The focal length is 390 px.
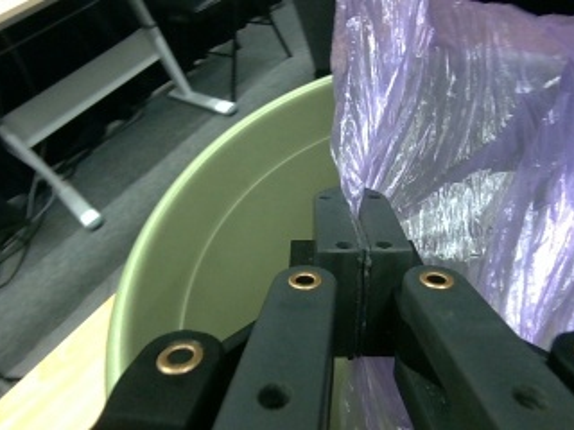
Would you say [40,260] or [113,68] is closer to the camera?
[40,260]

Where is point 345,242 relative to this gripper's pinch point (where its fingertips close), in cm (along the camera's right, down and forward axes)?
(-0.5, -0.1, -2.5)

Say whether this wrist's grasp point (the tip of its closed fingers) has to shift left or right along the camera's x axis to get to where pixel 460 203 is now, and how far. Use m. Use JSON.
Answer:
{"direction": "right", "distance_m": 0.047}

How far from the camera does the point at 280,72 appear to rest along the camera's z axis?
1944 mm

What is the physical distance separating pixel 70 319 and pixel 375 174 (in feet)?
4.693

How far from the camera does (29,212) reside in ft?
5.707

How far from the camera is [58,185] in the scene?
5.664ft

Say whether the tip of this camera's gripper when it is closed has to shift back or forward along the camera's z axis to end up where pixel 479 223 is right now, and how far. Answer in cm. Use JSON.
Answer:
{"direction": "forward", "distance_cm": 2.6}

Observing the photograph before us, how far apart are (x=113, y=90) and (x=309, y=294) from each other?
2208 mm

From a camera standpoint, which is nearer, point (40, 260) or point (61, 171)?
point (40, 260)

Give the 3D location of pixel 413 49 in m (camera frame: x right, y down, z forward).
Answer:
(0.052, -0.068, 0.156)

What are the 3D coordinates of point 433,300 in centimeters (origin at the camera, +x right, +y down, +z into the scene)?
(2.6, 1.5, 6.8)

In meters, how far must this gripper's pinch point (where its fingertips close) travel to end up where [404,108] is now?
0.066

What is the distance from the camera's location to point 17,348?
1.300 meters

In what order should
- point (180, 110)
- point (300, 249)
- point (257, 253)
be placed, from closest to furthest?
point (300, 249)
point (257, 253)
point (180, 110)

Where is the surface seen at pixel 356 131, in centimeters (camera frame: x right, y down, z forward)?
(2.5, -3.0, 14.0)

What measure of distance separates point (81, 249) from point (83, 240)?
4.8cm

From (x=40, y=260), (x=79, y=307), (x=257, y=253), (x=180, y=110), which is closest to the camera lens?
(x=257, y=253)

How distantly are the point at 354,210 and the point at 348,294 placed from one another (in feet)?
0.091

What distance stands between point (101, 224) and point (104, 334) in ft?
4.330

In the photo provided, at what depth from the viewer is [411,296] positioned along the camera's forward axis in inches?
2.80

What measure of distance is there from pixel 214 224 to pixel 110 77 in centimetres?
187.1

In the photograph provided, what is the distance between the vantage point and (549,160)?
5.84 inches

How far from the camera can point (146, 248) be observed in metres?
0.158

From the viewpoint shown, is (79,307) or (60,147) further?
(60,147)

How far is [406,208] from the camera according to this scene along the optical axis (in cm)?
13.8

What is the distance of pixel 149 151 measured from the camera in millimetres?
1847
